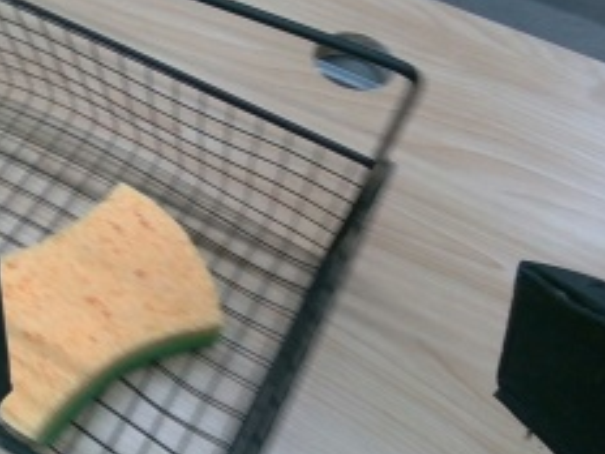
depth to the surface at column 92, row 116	291 mm
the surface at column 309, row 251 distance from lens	274 mm
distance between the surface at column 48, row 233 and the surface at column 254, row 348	109 mm
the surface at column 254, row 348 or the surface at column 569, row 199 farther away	the surface at column 569, row 199
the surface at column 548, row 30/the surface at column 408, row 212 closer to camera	the surface at column 408, row 212
